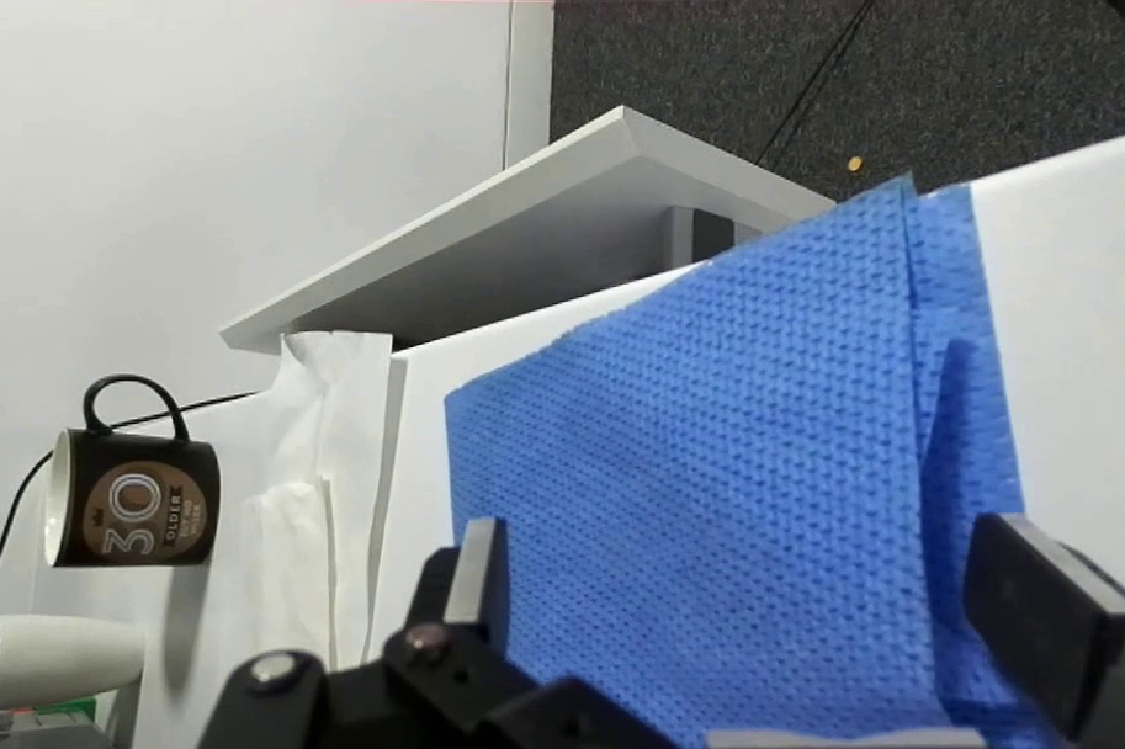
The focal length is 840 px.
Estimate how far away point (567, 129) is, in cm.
185.3
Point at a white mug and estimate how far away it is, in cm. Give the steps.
Pixel: (63, 657)
Endpoints: (64, 616), (64, 700)
Apparent size = 700 - 616 = 84 px
Real size ≈ 6.4 cm
Depth = focal length · real size / apparent size = 840 · 6.4 / 84 = 64.0 cm
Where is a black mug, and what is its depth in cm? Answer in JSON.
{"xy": [133, 482], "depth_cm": 53.0}
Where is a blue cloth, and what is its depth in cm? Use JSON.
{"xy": [736, 457], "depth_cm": 20.0}
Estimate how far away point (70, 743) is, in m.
0.712
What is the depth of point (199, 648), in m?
0.570
